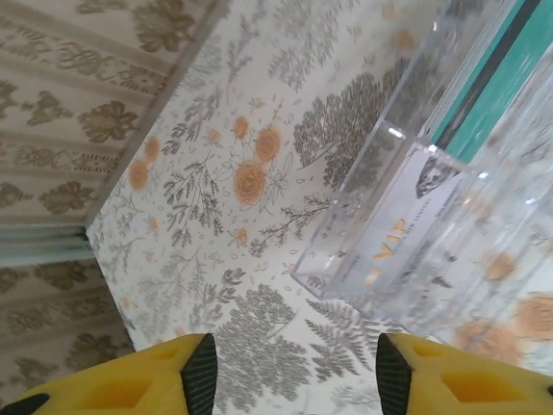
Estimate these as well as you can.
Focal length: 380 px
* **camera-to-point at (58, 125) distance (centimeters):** 44.0
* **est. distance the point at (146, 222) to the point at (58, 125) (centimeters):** 14.9
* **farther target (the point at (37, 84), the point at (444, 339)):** point at (37, 84)
